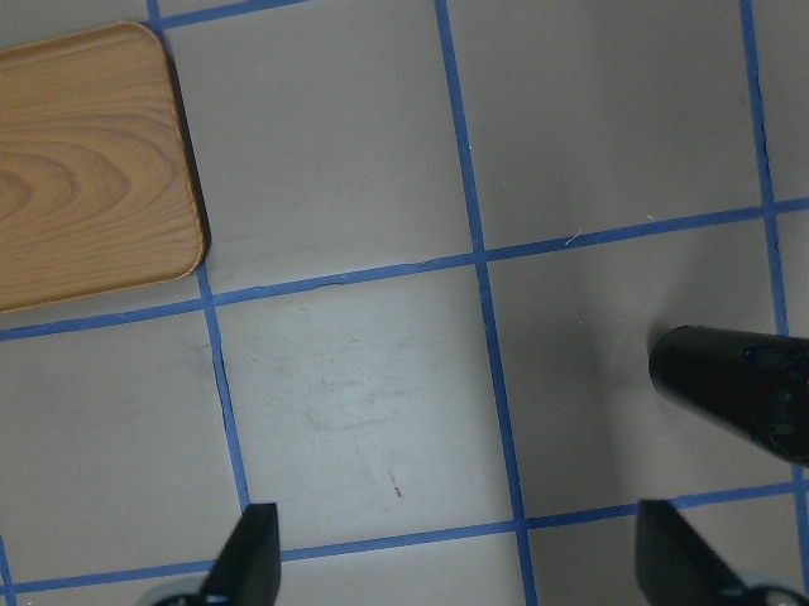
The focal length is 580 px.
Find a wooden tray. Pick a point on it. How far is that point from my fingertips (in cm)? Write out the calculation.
Where the fingertips would meet: at (453, 514), depth ≈ 16.0 cm
Wooden tray: at (99, 211), depth ≈ 50.9 cm
Forward = object depth - fingertip depth = 50.9 - 16.0 = 34.9 cm
Right of the fingertips ≈ -28.3 cm
Down from the fingertips ≈ -13.7 cm
Straight-line distance = √(forward² + right² + down²) = √(34.9² + (-28.3)² + (-13.7)²) = 47.0 cm
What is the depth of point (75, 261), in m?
0.51
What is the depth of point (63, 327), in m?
0.52
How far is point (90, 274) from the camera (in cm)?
51.4
